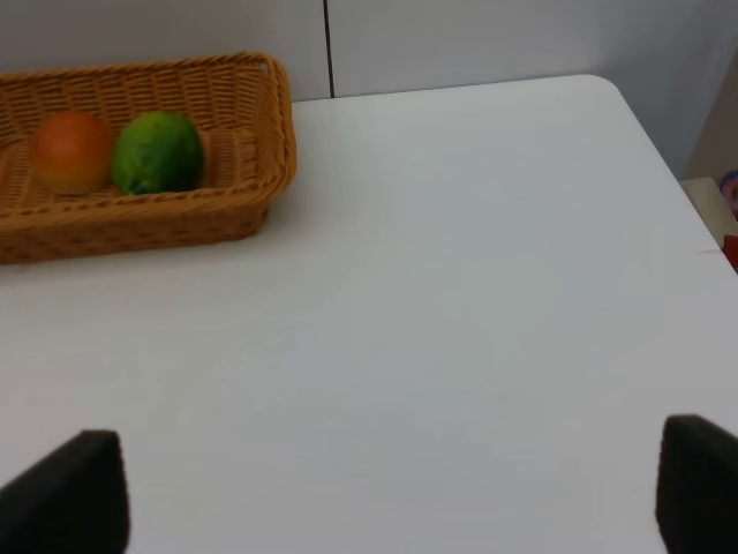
Given the surface at (x=406, y=492) and the surface at (x=486, y=203), return the one closer to the camera. Answer in a sentence. The surface at (x=406, y=492) and the surface at (x=486, y=203) differ in depth, and the closer of them is the surface at (x=406, y=492).
Where in the image can you see the tan basket? (x=138, y=226)
